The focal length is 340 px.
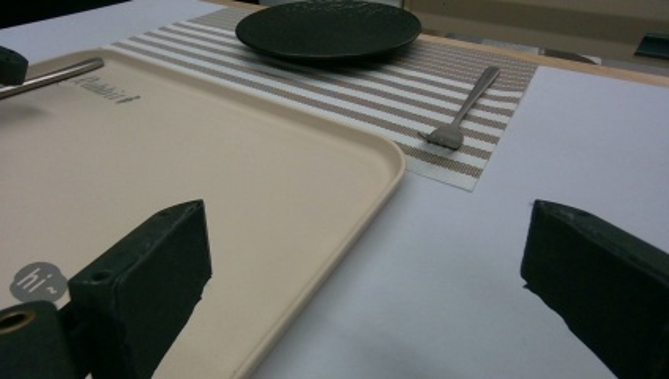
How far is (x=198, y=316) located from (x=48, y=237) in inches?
4.11

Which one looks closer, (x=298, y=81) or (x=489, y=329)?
(x=489, y=329)

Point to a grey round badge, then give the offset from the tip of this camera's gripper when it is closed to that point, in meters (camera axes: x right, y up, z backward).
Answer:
[33,281], offset (-0.151, -0.037, -0.049)

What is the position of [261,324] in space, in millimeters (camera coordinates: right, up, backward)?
(-31, -58, -146)

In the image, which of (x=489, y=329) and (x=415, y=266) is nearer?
(x=489, y=329)

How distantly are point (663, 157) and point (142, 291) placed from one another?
0.31 m

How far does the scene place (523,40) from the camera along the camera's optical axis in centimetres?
125.5

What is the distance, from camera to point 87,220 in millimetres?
191

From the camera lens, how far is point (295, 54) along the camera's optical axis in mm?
329

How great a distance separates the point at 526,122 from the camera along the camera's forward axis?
0.878 ft

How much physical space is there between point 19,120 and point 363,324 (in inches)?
12.49

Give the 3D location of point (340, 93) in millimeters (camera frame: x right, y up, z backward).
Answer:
(6, 85, -307)

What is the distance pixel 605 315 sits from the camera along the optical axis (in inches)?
2.77

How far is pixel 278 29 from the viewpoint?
407 mm

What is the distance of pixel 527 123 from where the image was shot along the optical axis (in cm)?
26.6

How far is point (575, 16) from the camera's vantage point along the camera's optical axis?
3.705ft

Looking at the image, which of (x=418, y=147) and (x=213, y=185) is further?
(x=418, y=147)
